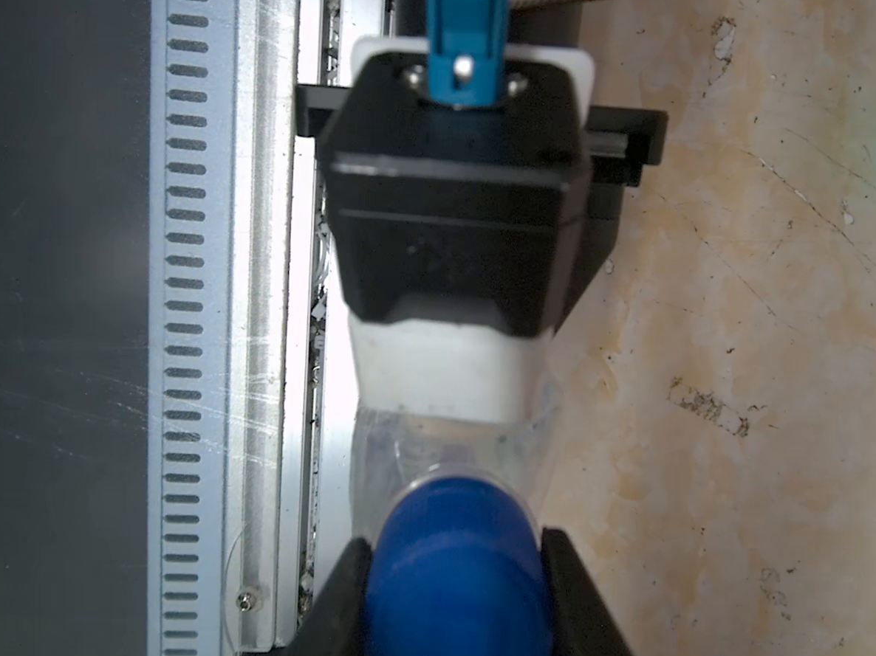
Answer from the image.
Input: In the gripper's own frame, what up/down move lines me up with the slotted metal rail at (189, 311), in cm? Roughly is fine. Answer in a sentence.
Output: The up/down move of the end effector in its own frame that lines it up with the slotted metal rail at (189, 311) is 4 cm down.
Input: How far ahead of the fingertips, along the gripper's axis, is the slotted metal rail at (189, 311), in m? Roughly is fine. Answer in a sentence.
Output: To be level with the slotted metal rail at (189, 311), the gripper must still advance 0.16 m.
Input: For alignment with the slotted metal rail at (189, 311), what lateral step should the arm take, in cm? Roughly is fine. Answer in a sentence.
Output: Centering the tool tip on the slotted metal rail at (189, 311) calls for a sideways translation of 14 cm left.
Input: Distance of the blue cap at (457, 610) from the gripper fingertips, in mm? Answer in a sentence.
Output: Right now, the blue cap at (457, 610) is 21 mm from the gripper tips.
